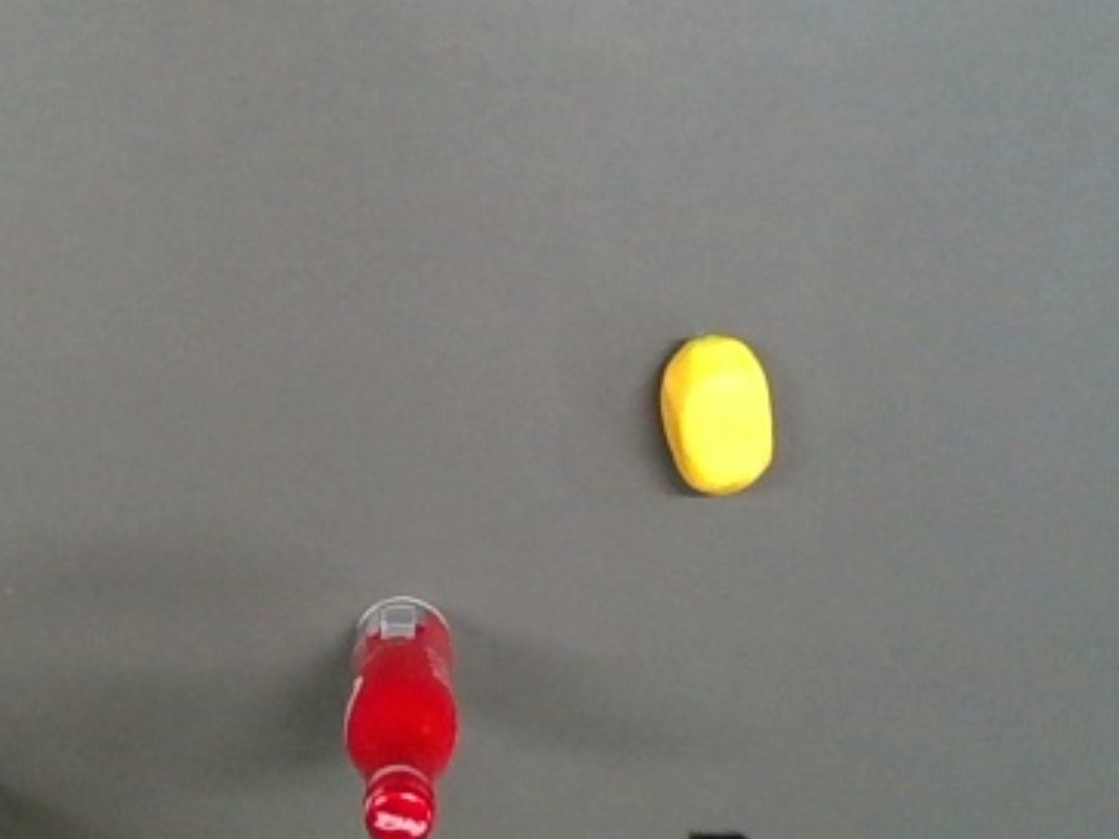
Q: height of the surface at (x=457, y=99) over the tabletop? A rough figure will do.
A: 0 in
